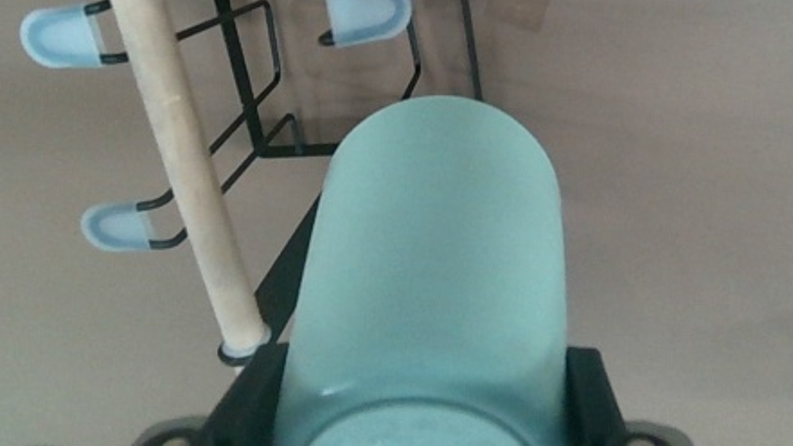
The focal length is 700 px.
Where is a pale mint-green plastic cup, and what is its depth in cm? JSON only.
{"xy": [421, 437], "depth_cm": 12.0}
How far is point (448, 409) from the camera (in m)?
0.118
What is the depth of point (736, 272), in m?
0.403
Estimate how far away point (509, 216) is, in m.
0.156
